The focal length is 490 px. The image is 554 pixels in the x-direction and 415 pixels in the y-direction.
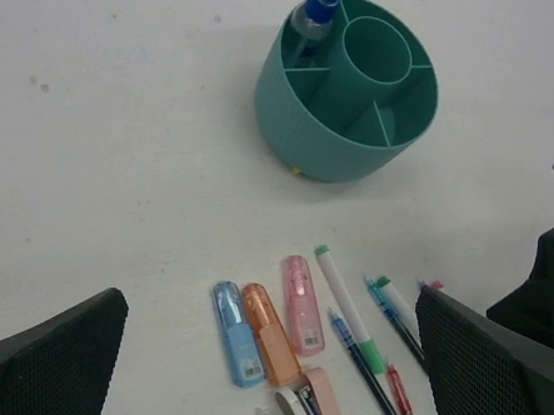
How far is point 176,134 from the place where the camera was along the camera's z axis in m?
0.441

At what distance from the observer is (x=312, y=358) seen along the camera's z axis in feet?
1.331

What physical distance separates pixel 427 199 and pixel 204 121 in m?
0.239

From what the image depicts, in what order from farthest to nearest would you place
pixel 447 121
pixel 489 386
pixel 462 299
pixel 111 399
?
1. pixel 447 121
2. pixel 462 299
3. pixel 111 399
4. pixel 489 386

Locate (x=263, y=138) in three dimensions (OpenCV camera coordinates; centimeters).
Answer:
(-1.3, -6.5, 46.8)

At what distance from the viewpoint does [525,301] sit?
378 mm

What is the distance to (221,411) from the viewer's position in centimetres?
36.8

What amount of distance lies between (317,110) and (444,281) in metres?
0.211

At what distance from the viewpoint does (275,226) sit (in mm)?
439

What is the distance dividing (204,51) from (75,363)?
1.344 feet

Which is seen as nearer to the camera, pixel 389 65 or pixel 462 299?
pixel 389 65

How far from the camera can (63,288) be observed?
365 millimetres

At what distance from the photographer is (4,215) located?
37.1 centimetres

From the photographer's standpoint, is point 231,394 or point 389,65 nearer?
point 231,394

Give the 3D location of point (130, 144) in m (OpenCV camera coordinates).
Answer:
(-0.124, -0.053, 0.423)

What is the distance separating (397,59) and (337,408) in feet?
0.946

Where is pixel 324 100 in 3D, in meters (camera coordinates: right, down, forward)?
(0.041, -0.091, 0.422)

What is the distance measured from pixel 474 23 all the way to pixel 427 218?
0.299 m

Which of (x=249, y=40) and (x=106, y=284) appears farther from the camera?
(x=249, y=40)

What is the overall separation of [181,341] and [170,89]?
227 millimetres

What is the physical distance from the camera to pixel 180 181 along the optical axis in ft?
1.396

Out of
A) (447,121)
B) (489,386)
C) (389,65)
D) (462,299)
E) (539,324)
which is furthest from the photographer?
(447,121)

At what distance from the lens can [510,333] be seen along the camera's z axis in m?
0.106
